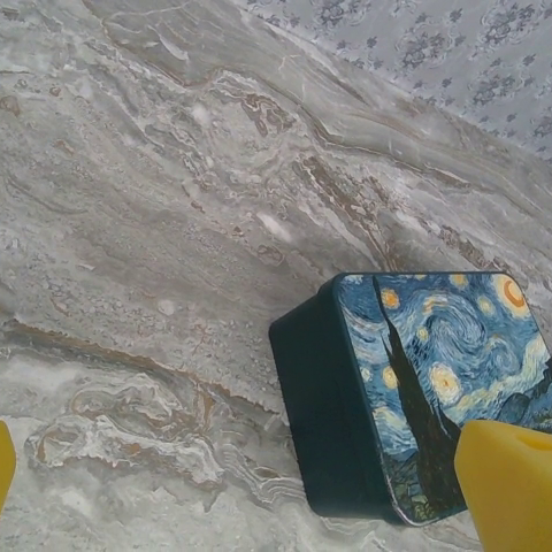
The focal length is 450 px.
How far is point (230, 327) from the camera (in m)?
0.292
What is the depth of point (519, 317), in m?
0.302
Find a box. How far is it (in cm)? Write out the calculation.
Position in the image: (391, 359)
Opposite edges: (358, 274), (464, 502)
Size in pixels = √((464 - 358)² + (502 - 274)²) = 251 px
Real size ≈ 12.5 cm
Distance = focal length × real size / size in pixels = 450 × 12.5 / 251 = 22.4 cm
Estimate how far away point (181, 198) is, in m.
0.316
